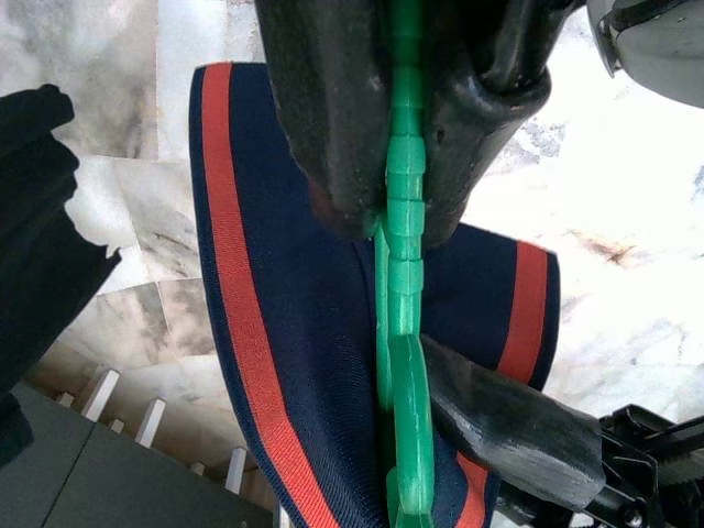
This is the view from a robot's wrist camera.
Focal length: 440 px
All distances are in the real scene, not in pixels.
How far is the spot at pixel (284, 285) from the spot at pixel (101, 57)? Use a full sentence.
From the spot at pixel (284, 285) to the spot at pixel (101, 57) it is 86.4 centimetres.
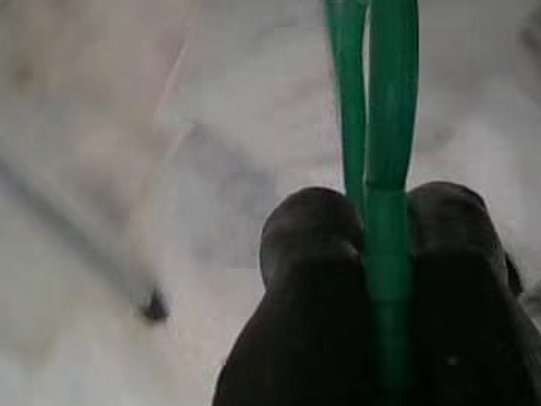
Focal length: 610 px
How far is the spot at pixel (255, 47) from the spot at pixel (526, 328)? Use a full sentence.
From the spot at pixel (255, 47) to the spot at pixel (526, 328) it is 58.0 centimetres.
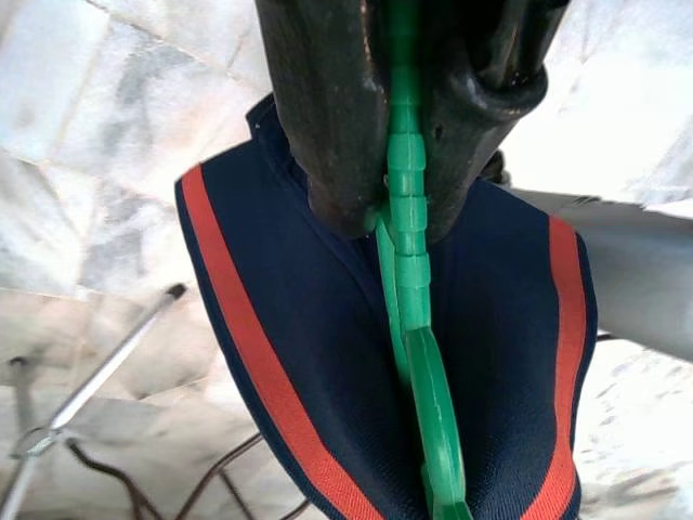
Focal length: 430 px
How far is the spot at pixel (156, 144) from the collar seen at (271, 356)? Use a full sentence.
From the spot at pixel (156, 144) to the collar seen at (271, 356) it is 76.1 centimetres.
